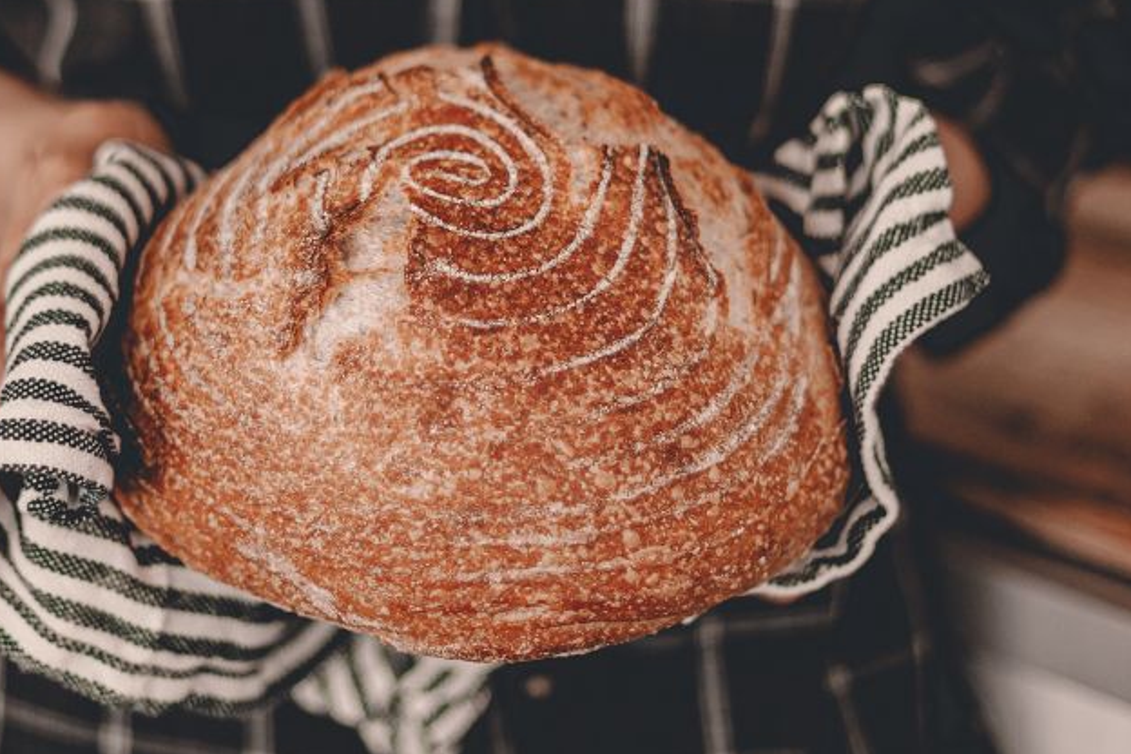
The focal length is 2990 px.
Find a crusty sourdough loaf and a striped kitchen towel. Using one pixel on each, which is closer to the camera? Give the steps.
Crusty sourdough loaf: at (484, 367), depth ≈ 90.1 cm
Striped kitchen towel: at (263, 651), depth ≈ 100.8 cm
Comparison: 90.1 < 100.8
Closer: crusty sourdough loaf
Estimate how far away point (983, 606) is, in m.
1.214
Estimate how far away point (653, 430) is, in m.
0.906
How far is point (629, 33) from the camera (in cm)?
112.5
